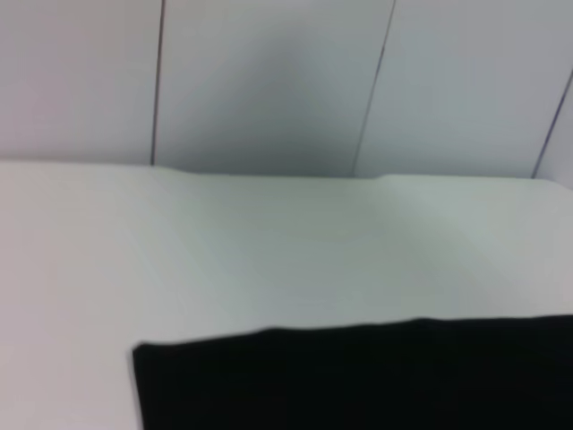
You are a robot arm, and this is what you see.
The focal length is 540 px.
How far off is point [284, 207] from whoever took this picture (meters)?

0.737

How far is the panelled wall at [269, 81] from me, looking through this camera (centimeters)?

80.2

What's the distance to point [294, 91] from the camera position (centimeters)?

83.6

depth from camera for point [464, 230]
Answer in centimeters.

77.0

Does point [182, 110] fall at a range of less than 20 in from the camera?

Nope

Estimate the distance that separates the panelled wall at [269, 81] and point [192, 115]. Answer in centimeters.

12.4

